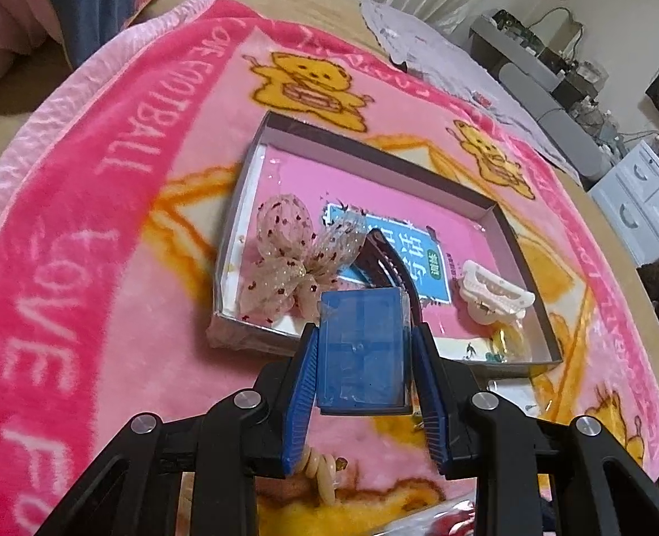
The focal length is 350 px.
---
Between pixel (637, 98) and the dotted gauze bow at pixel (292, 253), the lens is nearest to the dotted gauze bow at pixel (292, 253).
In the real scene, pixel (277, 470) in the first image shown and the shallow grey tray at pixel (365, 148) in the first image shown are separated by 13 in, point to point.
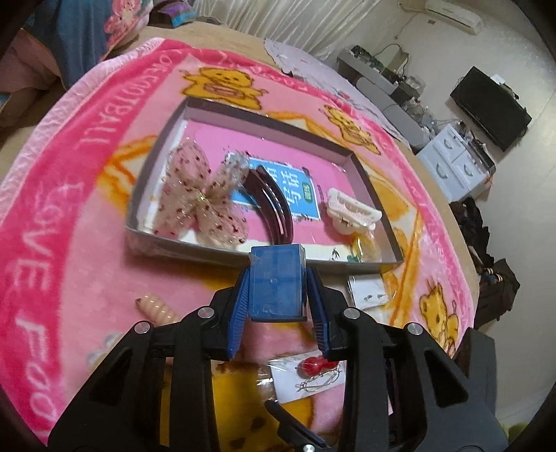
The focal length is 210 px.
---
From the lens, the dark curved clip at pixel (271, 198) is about 9 in away.
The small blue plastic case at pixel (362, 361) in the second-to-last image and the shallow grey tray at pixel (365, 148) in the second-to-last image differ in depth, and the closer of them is the small blue plastic case.
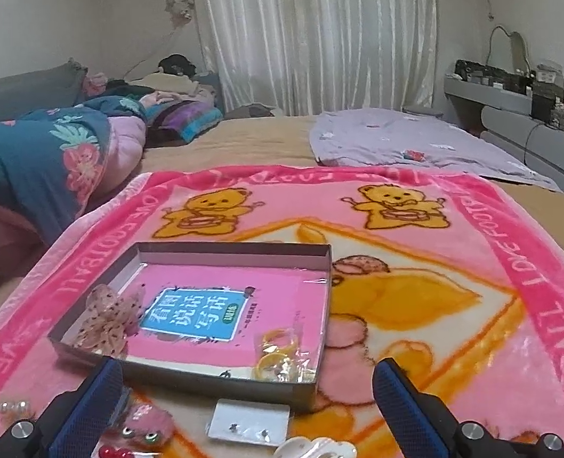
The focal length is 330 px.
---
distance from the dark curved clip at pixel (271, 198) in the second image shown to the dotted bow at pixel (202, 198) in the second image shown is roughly 3 in
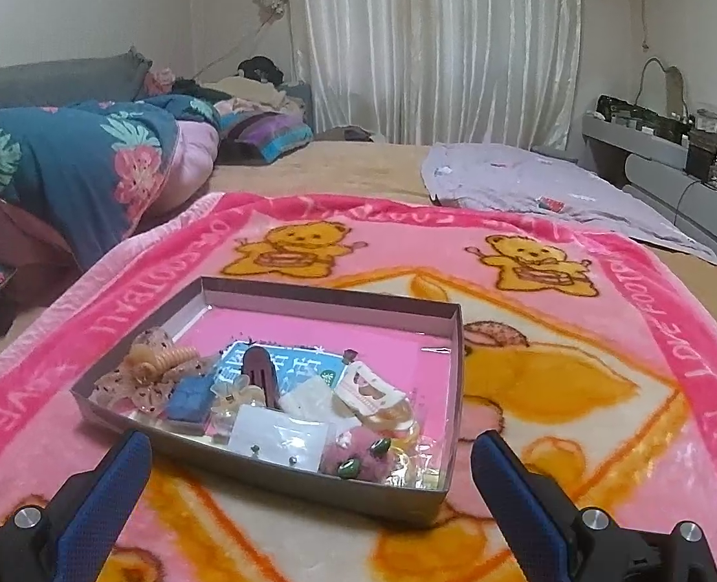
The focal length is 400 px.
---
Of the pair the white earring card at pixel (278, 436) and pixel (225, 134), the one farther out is pixel (225, 134).
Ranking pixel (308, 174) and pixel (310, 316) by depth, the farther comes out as pixel (308, 174).
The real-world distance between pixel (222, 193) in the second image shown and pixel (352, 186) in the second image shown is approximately 10 in.
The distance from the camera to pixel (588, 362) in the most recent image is 14 in.
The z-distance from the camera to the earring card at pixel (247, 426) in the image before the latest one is 9 in.
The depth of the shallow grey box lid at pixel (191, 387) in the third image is 10 in.
